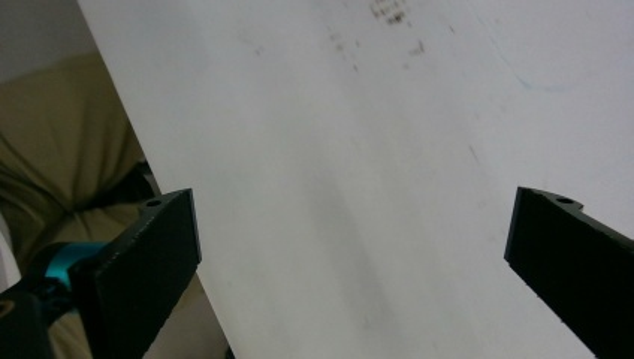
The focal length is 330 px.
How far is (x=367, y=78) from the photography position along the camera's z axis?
26.8cm

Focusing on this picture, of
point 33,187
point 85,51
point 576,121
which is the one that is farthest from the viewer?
point 85,51

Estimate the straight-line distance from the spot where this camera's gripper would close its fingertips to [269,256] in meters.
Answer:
0.16

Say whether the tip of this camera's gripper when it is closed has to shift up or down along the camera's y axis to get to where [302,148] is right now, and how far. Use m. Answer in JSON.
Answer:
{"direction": "up", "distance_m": 0.031}

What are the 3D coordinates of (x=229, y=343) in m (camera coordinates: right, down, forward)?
(-0.067, 0.126, 0.248)

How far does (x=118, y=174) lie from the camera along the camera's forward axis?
0.47 m

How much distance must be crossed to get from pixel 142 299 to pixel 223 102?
22.2cm

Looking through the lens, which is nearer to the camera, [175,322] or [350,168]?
[350,168]

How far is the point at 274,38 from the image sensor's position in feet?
0.90

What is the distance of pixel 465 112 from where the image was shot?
0.26 meters

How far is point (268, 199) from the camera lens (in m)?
0.26

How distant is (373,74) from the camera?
0.881 ft

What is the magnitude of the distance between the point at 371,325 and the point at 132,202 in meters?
0.41

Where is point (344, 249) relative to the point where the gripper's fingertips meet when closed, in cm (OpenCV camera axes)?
(1.3, 4.8, 14.1)

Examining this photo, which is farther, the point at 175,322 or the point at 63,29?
the point at 63,29

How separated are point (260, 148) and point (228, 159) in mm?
28

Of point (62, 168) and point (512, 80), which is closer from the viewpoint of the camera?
point (512, 80)

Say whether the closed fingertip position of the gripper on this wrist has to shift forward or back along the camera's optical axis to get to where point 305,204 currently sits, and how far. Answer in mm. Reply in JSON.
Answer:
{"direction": "forward", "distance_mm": 146}

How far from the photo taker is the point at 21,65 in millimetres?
1011

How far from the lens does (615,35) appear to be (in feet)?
0.88

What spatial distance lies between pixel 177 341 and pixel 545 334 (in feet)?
3.08

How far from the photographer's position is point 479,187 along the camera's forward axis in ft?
0.84

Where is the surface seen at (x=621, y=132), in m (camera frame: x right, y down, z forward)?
(0.243, -0.037, 0.257)

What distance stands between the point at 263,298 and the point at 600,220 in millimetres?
267

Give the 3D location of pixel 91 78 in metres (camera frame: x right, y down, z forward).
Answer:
(-0.288, -0.129, 0.414)

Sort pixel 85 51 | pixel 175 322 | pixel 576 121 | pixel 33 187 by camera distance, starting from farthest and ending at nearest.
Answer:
1. pixel 85 51
2. pixel 175 322
3. pixel 33 187
4. pixel 576 121

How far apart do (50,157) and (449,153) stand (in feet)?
1.51
